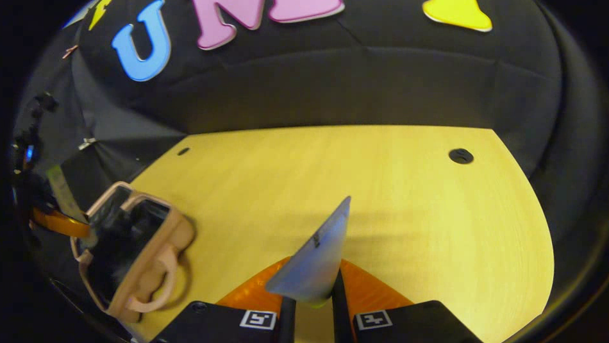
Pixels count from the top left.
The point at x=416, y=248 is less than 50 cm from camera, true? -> yep
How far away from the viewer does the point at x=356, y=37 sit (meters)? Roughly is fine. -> I'd say 0.31 m.
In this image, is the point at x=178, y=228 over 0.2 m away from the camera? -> yep
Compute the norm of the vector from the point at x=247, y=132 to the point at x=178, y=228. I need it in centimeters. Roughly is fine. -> That's roughly 45 cm.
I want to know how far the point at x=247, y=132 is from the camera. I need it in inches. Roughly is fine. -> Roughly 26 in from the viewpoint.
